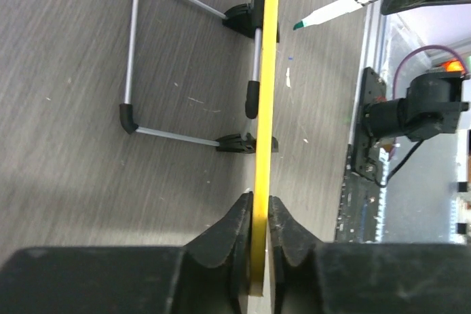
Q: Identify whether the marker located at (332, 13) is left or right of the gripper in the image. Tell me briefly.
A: From what I can see, right.
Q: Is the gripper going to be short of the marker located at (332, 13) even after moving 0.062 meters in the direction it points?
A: yes
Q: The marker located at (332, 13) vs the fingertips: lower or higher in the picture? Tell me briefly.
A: In the picture, the marker located at (332, 13) appears higher than the fingertips.
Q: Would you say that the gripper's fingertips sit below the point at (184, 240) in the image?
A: No.
